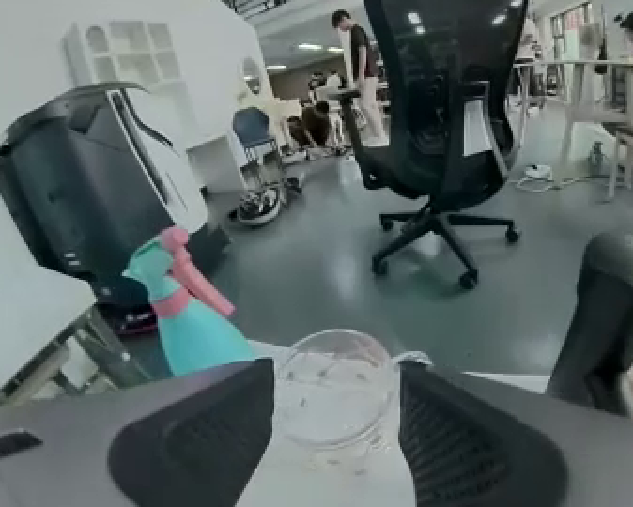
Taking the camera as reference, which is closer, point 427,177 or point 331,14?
point 427,177

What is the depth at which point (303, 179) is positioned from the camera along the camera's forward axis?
2732 millimetres

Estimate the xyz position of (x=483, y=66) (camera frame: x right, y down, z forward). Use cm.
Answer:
(47.1, -52.3, 61.5)

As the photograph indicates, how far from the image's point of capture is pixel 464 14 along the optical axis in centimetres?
50.5

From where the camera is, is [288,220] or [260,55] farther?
[260,55]

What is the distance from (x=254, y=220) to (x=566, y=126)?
2053mm

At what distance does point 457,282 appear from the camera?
1.007 m

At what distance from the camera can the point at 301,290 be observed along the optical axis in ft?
4.071

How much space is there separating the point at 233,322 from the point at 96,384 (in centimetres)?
71.6

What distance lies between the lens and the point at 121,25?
1745 millimetres

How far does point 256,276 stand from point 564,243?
57.19 inches

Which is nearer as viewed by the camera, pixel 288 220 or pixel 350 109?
pixel 350 109

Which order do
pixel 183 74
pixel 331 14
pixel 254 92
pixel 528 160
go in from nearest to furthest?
pixel 528 160, pixel 183 74, pixel 254 92, pixel 331 14

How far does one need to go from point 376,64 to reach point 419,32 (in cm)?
283.2

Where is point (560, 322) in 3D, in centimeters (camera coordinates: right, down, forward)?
(76.5, 23.8, 71.2)

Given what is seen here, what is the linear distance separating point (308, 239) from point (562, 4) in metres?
8.692

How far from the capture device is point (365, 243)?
143.3 cm

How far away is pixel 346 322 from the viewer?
40.03 inches

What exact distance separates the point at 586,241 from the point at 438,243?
685 millimetres

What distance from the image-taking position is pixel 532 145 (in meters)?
1.990

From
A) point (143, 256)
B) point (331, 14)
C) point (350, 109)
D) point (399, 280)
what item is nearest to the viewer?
point (143, 256)

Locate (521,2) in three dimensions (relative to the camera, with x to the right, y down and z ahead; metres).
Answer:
(0.563, -0.685, 0.486)

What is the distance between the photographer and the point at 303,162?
132.43 inches
